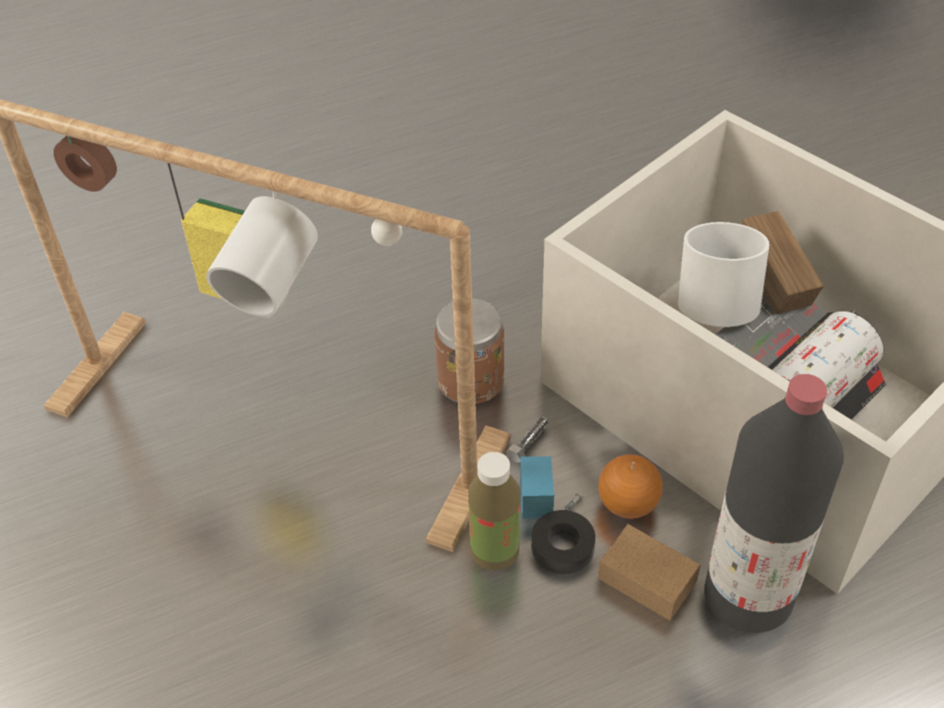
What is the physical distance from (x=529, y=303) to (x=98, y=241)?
1.879ft

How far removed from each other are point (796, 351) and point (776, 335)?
0.098 metres

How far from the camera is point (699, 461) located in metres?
1.217

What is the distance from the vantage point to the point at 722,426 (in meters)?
1.155

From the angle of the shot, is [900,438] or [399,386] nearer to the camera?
[900,438]

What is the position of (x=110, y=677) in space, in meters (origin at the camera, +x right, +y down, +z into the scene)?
(-0.344, 0.307, 1.125)

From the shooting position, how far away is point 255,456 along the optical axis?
1299mm

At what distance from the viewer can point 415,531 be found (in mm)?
1228

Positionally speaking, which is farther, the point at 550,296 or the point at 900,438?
the point at 550,296

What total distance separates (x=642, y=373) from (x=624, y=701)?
32.2 centimetres

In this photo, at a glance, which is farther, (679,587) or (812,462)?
(679,587)

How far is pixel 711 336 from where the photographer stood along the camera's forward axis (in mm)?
1104

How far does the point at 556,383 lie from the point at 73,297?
1.784 ft

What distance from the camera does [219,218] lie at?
3.704ft

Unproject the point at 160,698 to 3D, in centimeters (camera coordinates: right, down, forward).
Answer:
(-29.2, 32.3, 110.9)

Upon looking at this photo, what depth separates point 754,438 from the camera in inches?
38.70

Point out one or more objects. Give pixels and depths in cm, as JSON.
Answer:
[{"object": "jar", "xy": [483, 351], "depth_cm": 128.0}, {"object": "box", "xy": [648, 572], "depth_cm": 115.1}]

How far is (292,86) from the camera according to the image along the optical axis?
176.8 centimetres
